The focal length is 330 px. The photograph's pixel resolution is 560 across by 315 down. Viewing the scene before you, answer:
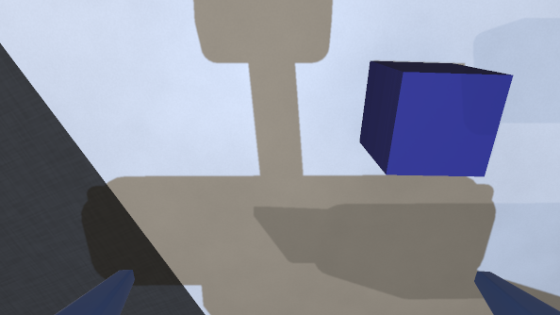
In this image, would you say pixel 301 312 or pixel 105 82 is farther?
pixel 301 312

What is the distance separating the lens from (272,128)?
0.497 ft

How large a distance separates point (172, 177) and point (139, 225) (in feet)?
0.11

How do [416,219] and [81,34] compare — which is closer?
[81,34]

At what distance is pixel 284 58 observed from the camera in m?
0.14

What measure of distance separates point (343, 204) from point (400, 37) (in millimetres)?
81

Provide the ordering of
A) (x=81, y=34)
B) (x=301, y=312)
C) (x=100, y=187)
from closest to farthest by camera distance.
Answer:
(x=81, y=34)
(x=100, y=187)
(x=301, y=312)

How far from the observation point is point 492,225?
0.577 ft

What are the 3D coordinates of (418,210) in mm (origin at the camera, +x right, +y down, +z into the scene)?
(70, 27, 171)

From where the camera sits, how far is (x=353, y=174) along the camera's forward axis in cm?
16.2

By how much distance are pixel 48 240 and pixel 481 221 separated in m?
0.22

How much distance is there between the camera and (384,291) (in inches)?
7.47

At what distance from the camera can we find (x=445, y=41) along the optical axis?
14.0 centimetres

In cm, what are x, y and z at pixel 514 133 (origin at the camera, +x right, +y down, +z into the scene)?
(11.0, -1.1, 15.7)

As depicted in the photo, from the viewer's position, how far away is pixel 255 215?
0.551 ft

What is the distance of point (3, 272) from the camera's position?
0.17 metres

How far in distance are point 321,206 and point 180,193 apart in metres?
0.07
